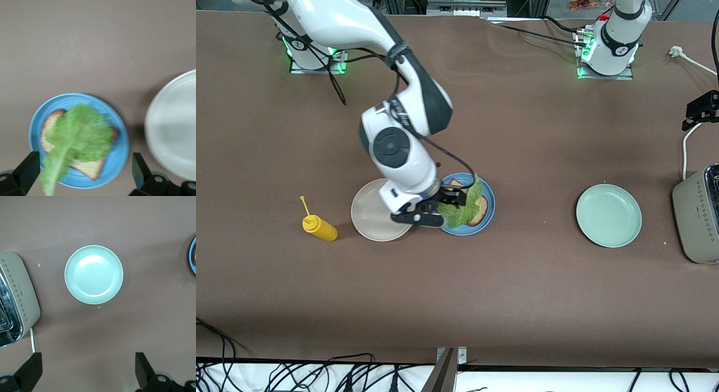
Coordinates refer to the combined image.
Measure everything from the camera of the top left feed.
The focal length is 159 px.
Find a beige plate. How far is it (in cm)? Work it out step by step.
Location: (188, 123)
Edges: (186, 72), (186, 178)
Size in the image = 178 − 72 = 106 px
True size ≈ 18.6 cm
Distance = focal length × true size / size in the image = 159 × 18.6 / 106 = 27.9 cm
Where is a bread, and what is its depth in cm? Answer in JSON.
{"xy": [85, 165], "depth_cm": 30.7}
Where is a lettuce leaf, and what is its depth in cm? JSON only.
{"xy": [76, 141], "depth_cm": 27.6}
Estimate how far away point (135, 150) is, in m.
0.31
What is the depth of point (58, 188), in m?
0.36
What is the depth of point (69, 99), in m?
0.30
